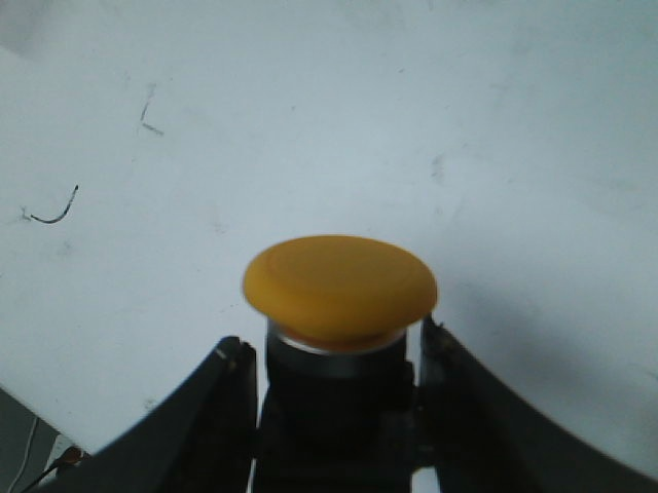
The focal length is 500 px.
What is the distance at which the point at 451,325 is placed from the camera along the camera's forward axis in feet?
0.882

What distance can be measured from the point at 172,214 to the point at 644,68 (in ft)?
0.881

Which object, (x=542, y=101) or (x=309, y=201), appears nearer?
(x=542, y=101)

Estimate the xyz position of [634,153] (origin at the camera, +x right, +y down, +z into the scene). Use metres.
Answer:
(0.151, -0.040, 0.249)

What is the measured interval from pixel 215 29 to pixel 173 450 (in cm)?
29.2

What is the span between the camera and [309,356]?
97 millimetres

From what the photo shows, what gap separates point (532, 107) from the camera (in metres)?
0.263

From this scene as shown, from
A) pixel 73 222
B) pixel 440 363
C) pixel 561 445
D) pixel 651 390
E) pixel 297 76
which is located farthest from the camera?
pixel 73 222

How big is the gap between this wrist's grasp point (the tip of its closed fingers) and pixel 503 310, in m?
0.171

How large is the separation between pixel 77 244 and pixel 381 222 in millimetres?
200

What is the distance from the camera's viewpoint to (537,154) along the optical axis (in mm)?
261

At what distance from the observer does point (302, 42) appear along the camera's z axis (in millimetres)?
298

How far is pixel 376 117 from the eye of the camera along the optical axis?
284mm

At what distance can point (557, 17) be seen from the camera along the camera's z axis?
0.261m

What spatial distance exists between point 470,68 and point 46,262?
0.955 ft

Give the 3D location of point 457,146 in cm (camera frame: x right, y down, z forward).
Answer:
(7.0, -4.7, 27.2)

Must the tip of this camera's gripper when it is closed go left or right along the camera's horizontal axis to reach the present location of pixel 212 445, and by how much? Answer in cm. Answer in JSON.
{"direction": "left", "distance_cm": 1.9}

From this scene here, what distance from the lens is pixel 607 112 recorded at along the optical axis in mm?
253

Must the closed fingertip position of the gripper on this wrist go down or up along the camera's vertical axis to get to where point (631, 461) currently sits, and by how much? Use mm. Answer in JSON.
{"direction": "down", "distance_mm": 77}

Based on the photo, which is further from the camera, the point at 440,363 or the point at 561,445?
the point at 440,363

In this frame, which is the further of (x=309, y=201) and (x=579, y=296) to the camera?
(x=309, y=201)

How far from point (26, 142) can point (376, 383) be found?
340mm

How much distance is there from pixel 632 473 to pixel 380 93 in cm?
24.6

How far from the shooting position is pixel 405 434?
9.9 centimetres

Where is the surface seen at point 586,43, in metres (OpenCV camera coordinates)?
(0.131, -0.096, 0.257)

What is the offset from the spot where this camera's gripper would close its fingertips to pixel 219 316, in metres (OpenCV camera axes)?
(-0.067, 0.018, 0.188)

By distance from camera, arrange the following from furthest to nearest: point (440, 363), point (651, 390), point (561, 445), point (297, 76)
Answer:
1. point (297, 76)
2. point (651, 390)
3. point (440, 363)
4. point (561, 445)
